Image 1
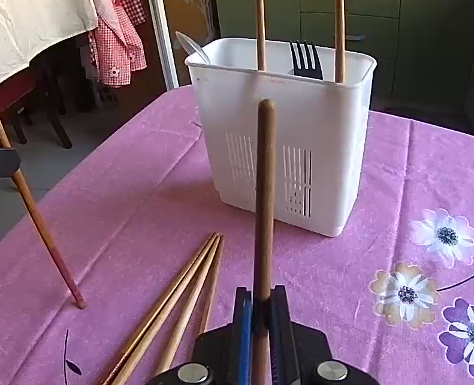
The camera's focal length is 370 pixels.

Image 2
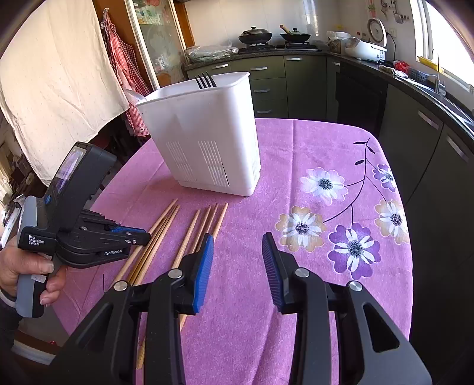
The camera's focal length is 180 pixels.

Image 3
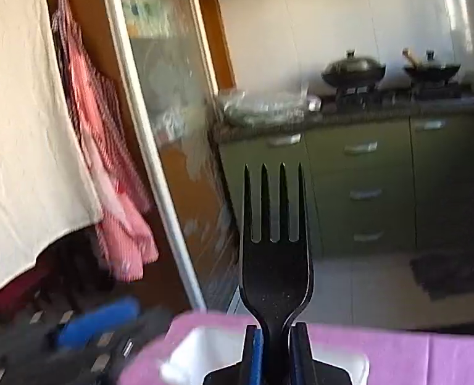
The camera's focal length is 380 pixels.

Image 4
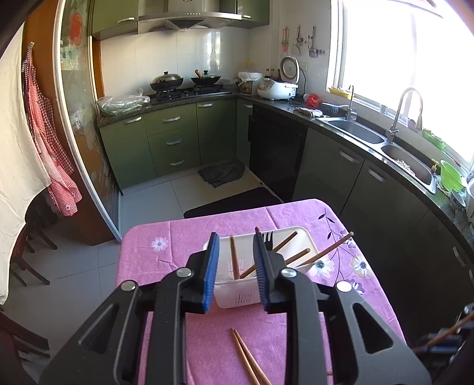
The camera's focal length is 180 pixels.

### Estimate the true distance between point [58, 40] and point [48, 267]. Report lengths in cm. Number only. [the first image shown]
110.2

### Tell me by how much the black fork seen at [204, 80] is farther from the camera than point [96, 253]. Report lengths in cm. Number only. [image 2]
7.5

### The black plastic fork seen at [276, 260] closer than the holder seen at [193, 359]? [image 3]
yes

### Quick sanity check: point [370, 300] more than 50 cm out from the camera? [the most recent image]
no

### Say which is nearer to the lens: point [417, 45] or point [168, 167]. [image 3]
point [168, 167]

